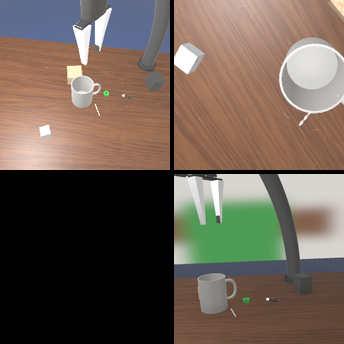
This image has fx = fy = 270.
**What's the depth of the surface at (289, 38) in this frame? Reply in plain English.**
Around 42.0 cm.

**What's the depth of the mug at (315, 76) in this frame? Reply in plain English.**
Around 42.4 cm.

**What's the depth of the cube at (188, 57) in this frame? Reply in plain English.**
Around 41.9 cm.

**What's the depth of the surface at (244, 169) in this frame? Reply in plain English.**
Around 49.4 cm.

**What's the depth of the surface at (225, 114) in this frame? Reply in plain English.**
Around 47.1 cm.

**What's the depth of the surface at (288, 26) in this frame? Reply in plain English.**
Around 41.5 cm.

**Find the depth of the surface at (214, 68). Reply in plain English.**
About 45.3 cm.

